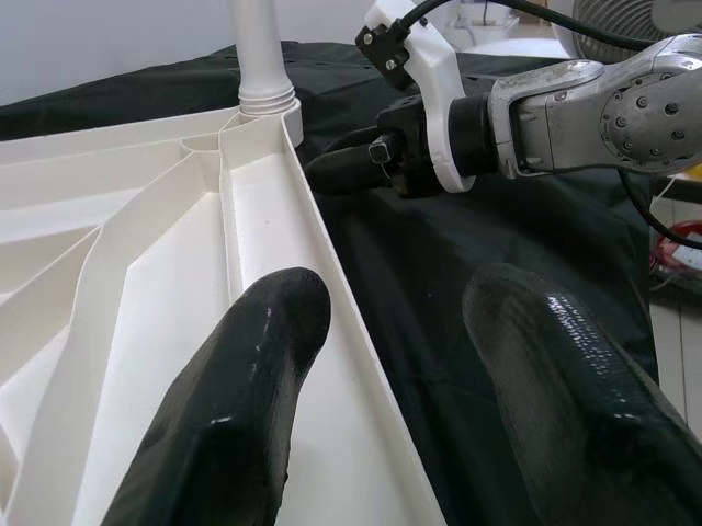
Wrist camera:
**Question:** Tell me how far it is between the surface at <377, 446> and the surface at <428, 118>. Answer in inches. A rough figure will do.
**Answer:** 7 inches

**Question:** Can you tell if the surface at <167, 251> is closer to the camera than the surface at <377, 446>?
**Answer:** no

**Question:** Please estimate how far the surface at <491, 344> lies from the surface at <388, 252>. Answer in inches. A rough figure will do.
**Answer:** 7 inches

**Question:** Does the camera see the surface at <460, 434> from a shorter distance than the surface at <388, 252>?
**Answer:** yes

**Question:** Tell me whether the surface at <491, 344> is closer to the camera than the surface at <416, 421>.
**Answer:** yes

